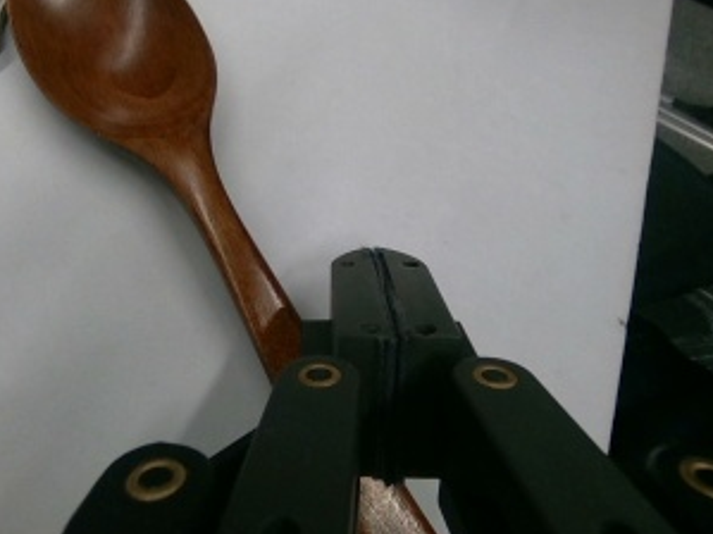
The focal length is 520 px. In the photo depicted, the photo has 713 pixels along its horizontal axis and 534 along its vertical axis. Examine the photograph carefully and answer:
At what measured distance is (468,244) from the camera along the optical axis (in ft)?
0.441

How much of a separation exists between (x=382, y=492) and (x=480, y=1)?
16.1 cm

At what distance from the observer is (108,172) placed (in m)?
0.118

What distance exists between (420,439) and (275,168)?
78 millimetres

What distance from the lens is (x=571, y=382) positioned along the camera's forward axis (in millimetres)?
125

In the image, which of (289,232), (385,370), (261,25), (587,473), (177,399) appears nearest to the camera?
(587,473)

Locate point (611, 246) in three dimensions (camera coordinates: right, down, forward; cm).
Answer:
(7.0, -0.6, 14.5)

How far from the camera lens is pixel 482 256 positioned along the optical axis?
13.4cm

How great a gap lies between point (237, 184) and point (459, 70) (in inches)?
3.16

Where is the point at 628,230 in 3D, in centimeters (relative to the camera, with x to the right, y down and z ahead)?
(7.6, -1.0, 14.9)

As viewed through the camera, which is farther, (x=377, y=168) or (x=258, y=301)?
(x=377, y=168)

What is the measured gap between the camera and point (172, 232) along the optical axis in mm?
116

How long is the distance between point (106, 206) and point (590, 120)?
142 millimetres

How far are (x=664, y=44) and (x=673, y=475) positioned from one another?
0.607 feet

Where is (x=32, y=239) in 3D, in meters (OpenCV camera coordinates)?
(-0.070, -0.006, 0.108)

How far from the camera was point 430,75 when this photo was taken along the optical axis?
0.156 metres

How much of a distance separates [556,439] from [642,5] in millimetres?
198

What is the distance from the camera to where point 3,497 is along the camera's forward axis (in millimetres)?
89

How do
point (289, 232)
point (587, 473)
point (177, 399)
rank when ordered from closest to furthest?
point (587, 473), point (177, 399), point (289, 232)

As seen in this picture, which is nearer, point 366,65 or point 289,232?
point 289,232

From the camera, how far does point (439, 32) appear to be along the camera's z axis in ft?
0.540

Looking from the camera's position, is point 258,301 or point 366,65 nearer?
point 258,301

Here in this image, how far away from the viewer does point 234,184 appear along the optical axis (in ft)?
0.409
